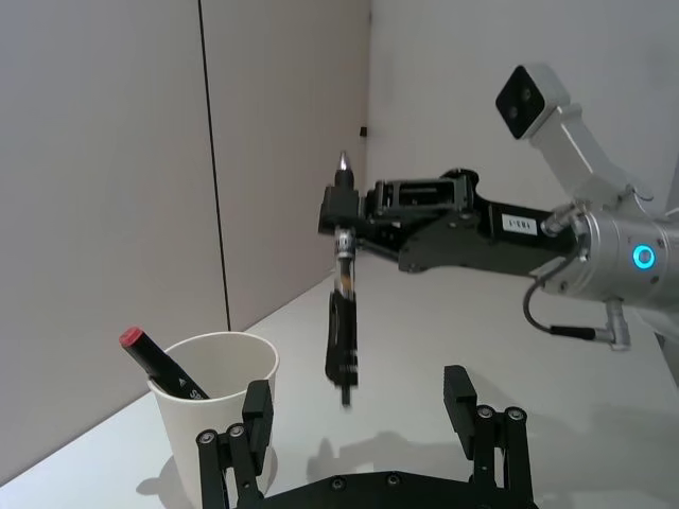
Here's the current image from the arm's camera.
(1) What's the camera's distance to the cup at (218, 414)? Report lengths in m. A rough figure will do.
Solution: 0.25 m
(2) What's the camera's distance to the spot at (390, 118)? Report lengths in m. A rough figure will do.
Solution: 0.79 m
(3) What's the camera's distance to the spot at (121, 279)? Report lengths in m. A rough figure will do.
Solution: 0.39 m
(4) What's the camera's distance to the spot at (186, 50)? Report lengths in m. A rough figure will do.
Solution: 0.42 m
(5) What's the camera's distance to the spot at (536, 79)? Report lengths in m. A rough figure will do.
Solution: 0.30 m
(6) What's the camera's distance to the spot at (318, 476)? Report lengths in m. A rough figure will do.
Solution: 0.34 m
